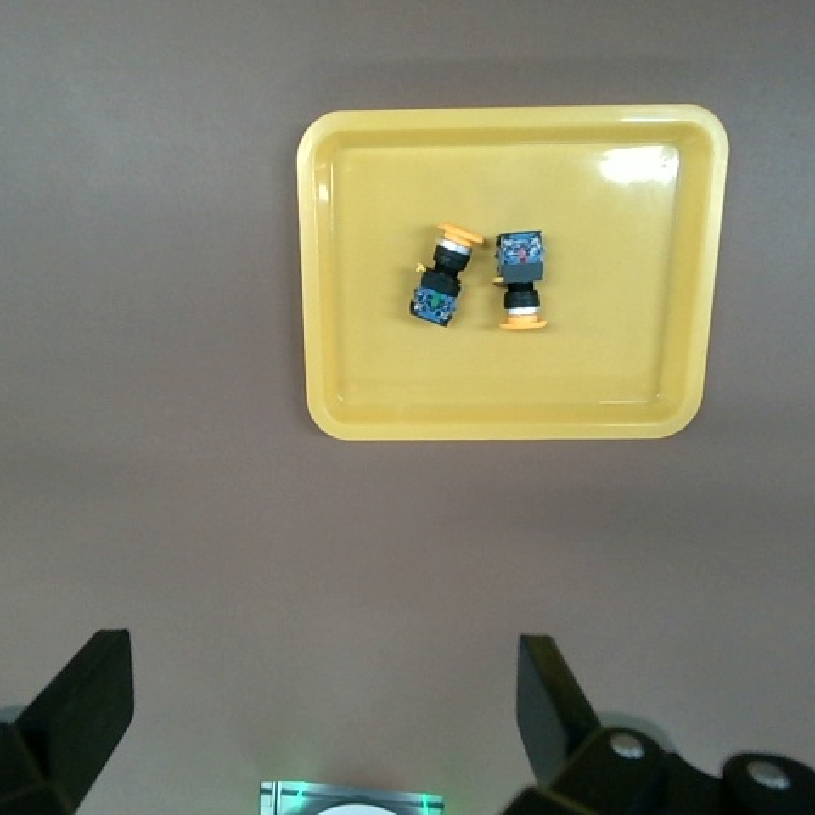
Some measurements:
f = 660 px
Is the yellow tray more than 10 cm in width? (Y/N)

Y

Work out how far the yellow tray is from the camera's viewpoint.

It's roughly 53.4 cm from the lens.

